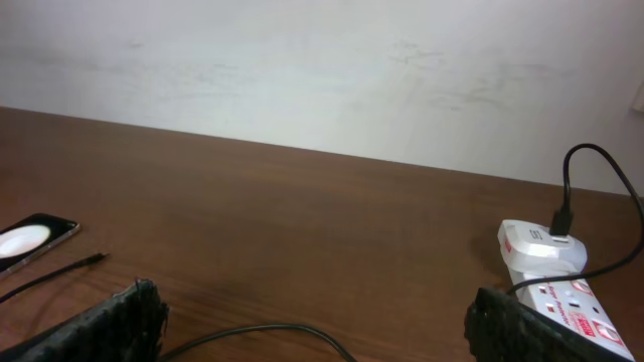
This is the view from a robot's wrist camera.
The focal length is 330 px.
What's the horizontal offset of the phone from the tool tip in this view? (Unit: mm) Format: JSON Use signs: + is right.

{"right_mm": -336}

How far is the phone in front of your fingers, counting only the gripper's forward direction? (Unit: mm) Format: JSON

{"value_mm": 248}

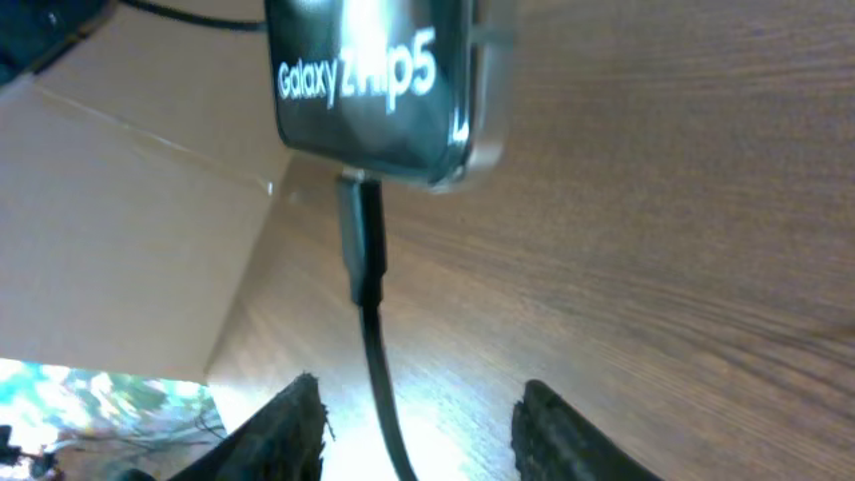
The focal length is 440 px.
What's the horizontal offset of the phone at pixel <390, 67> from the tool tip in this view? (Unit: mm) Format: JSON Positive means right.

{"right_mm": -4}

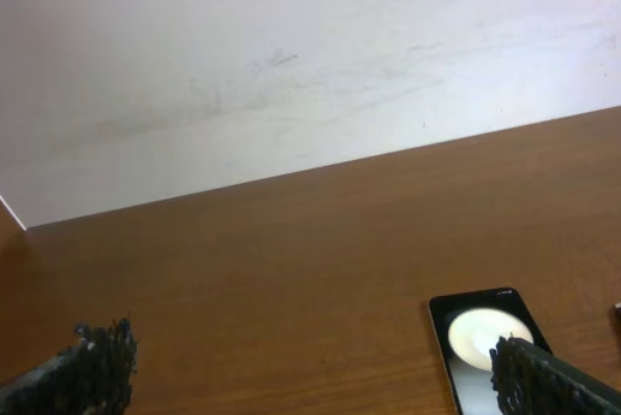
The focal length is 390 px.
What's the horizontal offset of the phone from the tool tip in this view? (Unit: mm) Format: JSON Use signs: + is right.

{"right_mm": 123}

